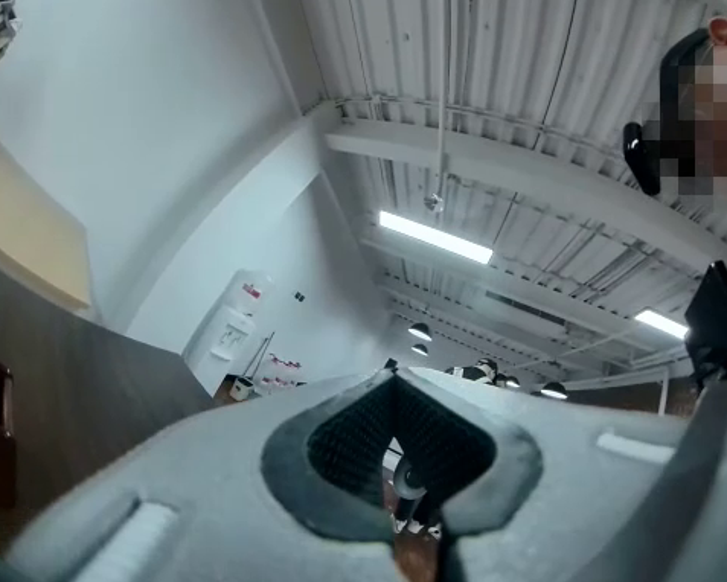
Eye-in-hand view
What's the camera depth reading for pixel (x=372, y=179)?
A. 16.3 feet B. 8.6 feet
B. 8.6 feet
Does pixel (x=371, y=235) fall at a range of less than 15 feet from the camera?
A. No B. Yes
B. Yes
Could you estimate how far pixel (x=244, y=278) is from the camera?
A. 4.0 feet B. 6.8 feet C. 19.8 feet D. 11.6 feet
B. 6.8 feet
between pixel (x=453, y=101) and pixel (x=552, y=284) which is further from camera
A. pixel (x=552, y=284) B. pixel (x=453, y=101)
A. pixel (x=552, y=284)
